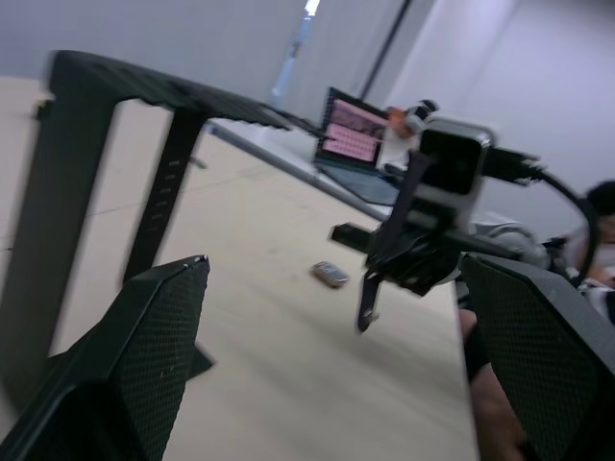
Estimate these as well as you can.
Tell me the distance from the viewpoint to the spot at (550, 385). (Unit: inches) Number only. 2.6
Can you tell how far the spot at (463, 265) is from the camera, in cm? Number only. 10.0
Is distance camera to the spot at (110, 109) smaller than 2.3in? nope
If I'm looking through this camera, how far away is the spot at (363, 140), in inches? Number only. 49.4
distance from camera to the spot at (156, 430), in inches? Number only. 2.7
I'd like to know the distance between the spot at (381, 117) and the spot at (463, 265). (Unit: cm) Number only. 124.6
